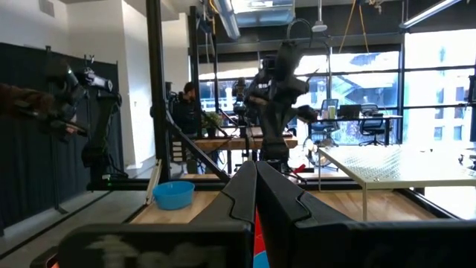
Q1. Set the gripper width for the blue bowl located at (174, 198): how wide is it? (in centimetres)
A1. about 10.5 centimetres

